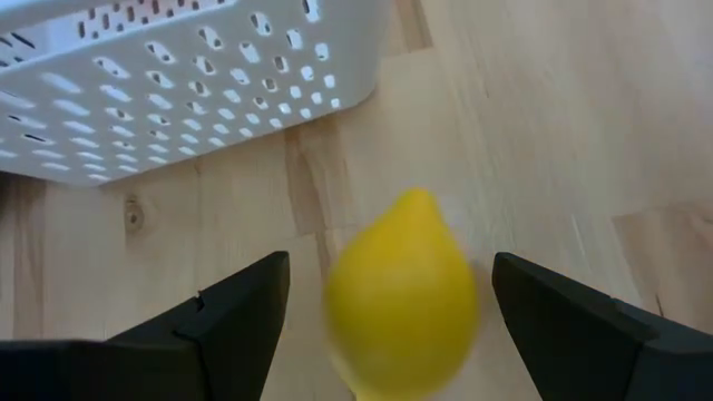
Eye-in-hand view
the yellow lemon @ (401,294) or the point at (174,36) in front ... the point at (174,36)
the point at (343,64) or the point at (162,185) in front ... the point at (343,64)
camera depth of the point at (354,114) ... 6 in
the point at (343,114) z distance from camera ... 6 in
